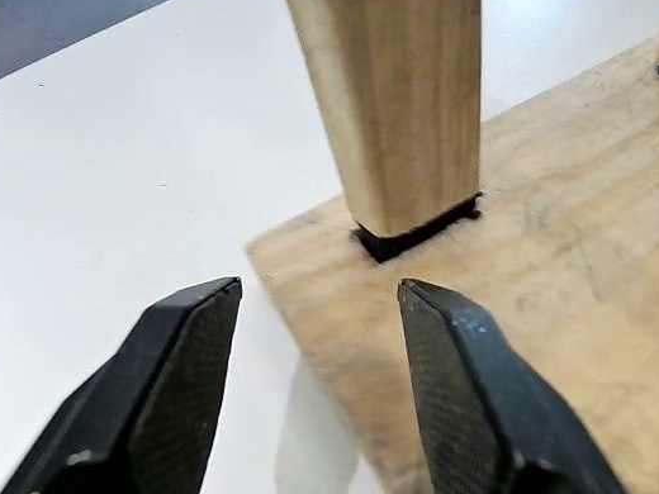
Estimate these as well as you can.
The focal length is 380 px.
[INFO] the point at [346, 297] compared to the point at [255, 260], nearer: the point at [346, 297]
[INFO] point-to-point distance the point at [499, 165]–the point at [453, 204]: 0.04 meters
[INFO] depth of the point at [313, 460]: 0.11 meters
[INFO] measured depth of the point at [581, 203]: 0.14 meters
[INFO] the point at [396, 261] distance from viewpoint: 0.14 meters
